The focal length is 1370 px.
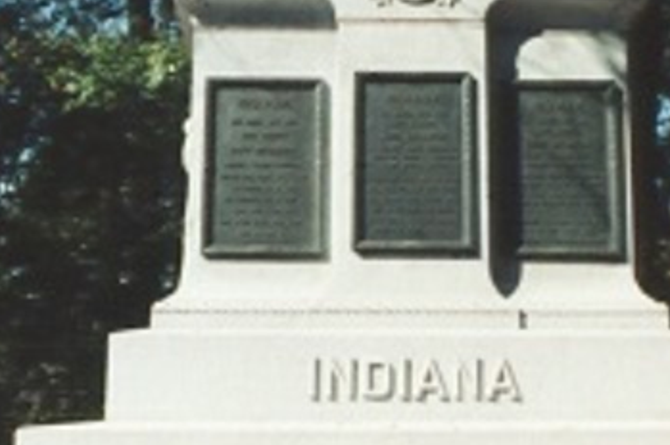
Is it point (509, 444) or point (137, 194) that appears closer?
point (509, 444)

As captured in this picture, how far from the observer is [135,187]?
895 inches

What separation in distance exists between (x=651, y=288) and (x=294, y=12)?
7765mm

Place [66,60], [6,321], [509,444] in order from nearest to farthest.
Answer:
[509,444] → [66,60] → [6,321]

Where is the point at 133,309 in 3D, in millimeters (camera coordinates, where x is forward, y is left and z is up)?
(22377, 3233, -1401)

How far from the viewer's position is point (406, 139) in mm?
9469

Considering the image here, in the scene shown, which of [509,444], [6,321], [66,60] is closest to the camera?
[509,444]

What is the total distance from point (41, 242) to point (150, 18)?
4.41m

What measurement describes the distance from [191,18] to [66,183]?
47.0 feet

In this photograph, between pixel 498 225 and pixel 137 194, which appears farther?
pixel 137 194

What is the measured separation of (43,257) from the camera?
76.7 ft

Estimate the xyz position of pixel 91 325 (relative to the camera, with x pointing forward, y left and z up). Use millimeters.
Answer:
(22645, 3949, -1664)

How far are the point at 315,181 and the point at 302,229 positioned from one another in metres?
0.34

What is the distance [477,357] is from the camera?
8.83 meters

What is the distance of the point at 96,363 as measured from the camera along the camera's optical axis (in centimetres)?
2127

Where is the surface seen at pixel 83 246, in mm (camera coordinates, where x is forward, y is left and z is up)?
(22798, 4106, -389)

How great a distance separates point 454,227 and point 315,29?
1.72 metres

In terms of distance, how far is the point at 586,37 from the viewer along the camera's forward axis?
9.67 meters

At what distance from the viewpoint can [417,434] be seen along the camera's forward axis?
831 cm

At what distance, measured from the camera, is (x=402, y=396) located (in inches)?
346

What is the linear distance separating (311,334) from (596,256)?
80.2 inches

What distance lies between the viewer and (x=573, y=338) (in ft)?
29.0

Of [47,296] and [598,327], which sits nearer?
[598,327]
